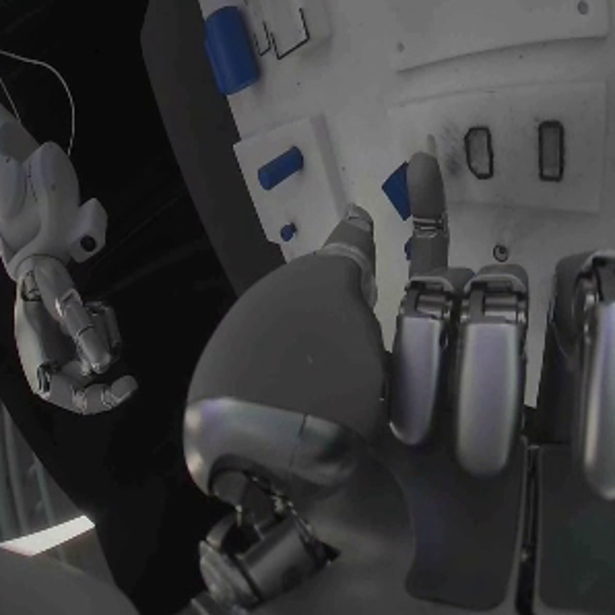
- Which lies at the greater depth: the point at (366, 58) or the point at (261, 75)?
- The point at (261, 75).
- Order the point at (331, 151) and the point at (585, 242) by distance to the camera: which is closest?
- The point at (585, 242).
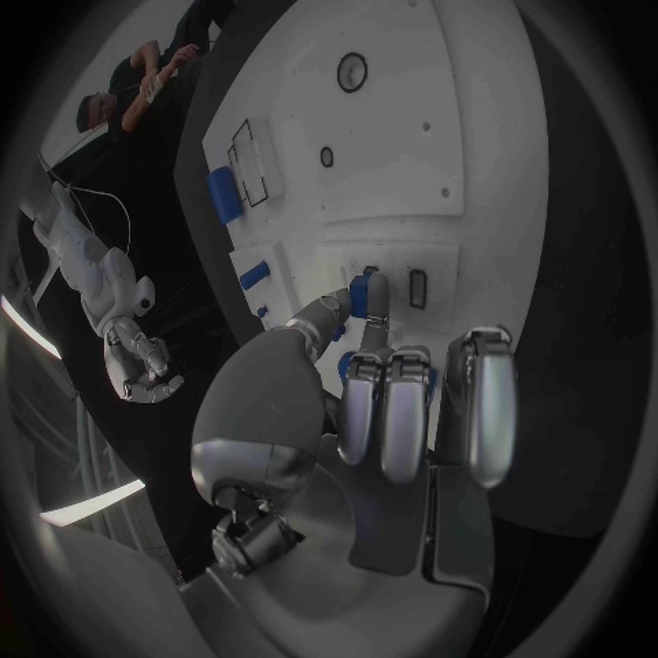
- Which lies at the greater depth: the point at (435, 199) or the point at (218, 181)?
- The point at (218, 181).
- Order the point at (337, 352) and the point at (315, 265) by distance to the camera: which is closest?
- The point at (315, 265).
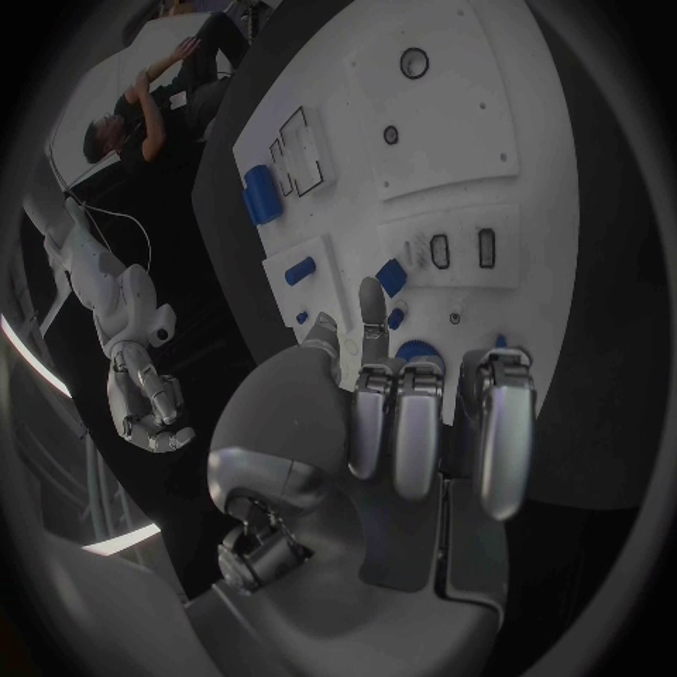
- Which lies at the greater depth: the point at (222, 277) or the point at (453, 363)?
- The point at (222, 277).
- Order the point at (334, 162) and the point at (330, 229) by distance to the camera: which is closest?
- The point at (334, 162).
